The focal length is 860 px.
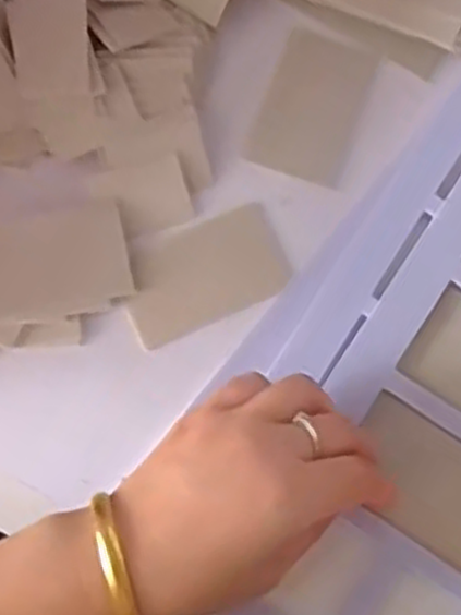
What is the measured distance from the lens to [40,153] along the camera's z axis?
48.9cm

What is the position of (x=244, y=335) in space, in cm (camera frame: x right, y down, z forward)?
(0.8, 1.5, 46.2)

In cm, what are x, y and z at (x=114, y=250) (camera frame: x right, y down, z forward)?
(-6.3, -3.1, 47.6)

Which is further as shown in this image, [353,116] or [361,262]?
[353,116]

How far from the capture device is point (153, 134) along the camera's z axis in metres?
0.483

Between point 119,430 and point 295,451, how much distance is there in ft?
0.480

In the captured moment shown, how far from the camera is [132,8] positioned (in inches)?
19.12

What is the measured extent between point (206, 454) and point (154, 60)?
238mm

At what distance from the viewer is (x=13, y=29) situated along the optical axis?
469 mm

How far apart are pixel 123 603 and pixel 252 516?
60mm

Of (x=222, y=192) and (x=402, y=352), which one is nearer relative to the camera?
(x=402, y=352)

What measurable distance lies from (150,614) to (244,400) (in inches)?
3.65

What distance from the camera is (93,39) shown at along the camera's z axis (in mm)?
477

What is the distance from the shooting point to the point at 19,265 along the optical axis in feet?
1.565

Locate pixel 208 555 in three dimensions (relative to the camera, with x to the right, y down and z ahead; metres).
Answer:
(-0.008, 0.095, 0.330)

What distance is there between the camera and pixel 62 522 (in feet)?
1.144

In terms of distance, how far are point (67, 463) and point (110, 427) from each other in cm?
3.0

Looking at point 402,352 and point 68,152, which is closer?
point 402,352

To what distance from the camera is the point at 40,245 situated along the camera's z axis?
480 millimetres

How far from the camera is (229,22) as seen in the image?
50.2 centimetres

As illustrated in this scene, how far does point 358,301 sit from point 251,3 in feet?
0.642
